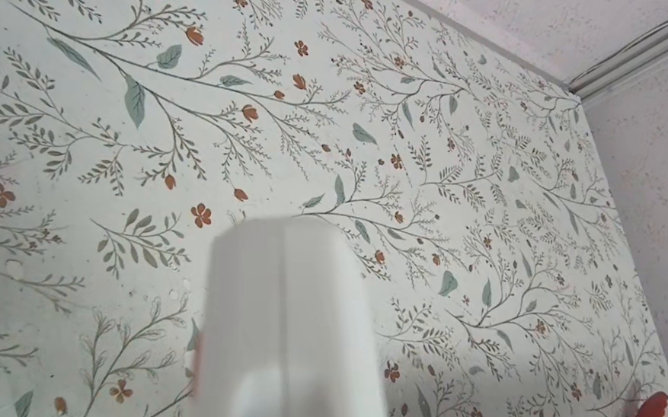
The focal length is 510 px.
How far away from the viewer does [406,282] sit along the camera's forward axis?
1.561ft

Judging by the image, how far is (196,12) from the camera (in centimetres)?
42.9

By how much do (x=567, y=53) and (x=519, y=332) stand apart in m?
0.529

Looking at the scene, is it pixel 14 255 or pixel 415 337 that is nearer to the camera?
pixel 14 255

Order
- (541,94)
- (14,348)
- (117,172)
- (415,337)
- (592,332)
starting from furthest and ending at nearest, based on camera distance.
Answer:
(541,94)
(592,332)
(415,337)
(117,172)
(14,348)

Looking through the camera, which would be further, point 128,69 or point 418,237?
point 418,237

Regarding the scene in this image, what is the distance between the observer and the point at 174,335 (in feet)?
1.051

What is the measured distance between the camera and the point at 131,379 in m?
0.295

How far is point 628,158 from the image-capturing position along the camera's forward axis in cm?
88.8

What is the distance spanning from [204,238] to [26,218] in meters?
0.113

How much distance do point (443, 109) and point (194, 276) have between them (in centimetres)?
39.2

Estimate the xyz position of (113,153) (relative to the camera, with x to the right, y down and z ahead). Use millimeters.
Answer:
(-151, -35, 338)

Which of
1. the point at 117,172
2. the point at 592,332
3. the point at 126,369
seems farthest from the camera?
the point at 592,332

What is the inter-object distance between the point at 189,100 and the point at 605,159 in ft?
2.518

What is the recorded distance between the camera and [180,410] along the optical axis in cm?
30.6

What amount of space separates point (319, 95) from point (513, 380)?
328 millimetres

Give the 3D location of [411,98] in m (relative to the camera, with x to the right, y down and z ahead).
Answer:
(0.084, -0.117, 0.589)

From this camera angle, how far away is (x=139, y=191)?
0.339 metres

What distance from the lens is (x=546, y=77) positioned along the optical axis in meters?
0.868

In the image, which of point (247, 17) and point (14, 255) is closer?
point (14, 255)

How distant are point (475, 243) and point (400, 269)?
5.15 inches

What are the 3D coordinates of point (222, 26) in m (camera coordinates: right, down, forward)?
(-0.100, -0.149, 0.444)

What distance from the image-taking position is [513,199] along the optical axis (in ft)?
2.140
